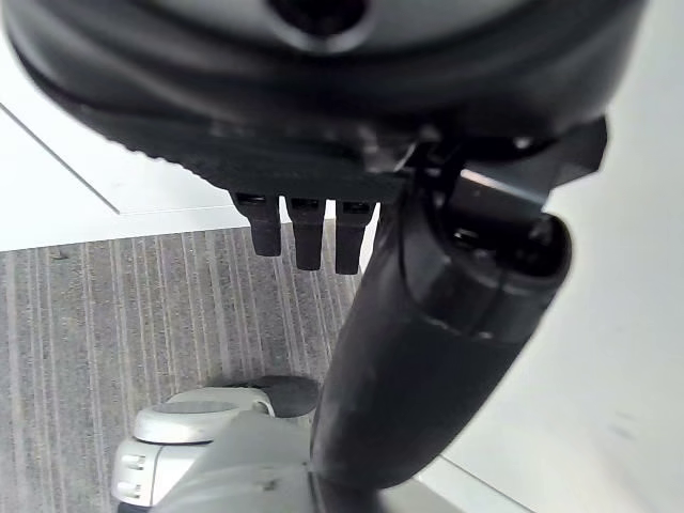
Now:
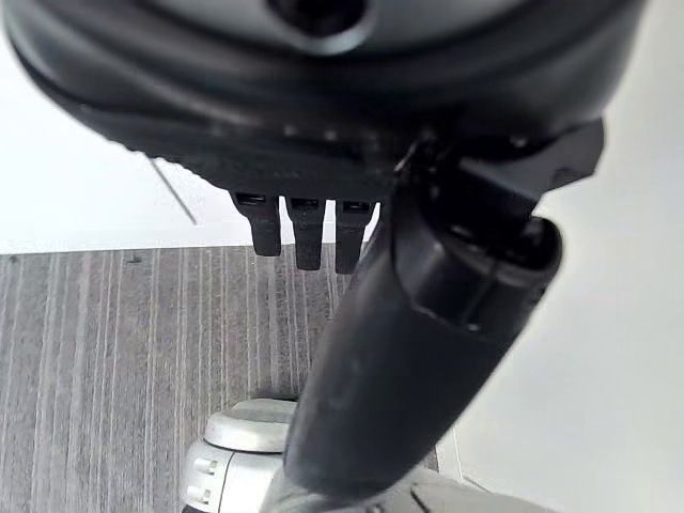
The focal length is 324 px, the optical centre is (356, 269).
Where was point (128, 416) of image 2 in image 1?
[74, 416]
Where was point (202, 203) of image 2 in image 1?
[121, 191]
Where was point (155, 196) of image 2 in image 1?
[66, 187]
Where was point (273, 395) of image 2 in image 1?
[224, 383]
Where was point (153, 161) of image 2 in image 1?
[52, 150]
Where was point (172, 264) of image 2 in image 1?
[103, 258]
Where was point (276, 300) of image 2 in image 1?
[220, 287]
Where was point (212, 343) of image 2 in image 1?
[155, 336]
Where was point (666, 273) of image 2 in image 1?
hidden
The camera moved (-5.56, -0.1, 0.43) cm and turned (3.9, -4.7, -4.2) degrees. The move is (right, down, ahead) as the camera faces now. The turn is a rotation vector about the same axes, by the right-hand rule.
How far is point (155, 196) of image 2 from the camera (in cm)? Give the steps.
Same point in image 1: (66, 187)
Lens distortion: small
Without the rotation = (66, 187) rotated by (-3.9, 4.7, 4.2) degrees = (120, 196)
Shift in x = 120 - 155 = -35 px
Pixels from centre = 120 - 356 = -236 px
Depth = (focal length · move right - pixels from centre · move ahead) / shift = (324 · (-5.56) - (-236) · 0.43) / (-35) = (-1801.44 - (-101.48)) / (-35) = -1699.96 / (-35) = 48.6 cm
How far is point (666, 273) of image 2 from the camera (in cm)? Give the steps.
Same point in image 1: hidden, so can't triangulate
Depth ≈ 17.5 cm
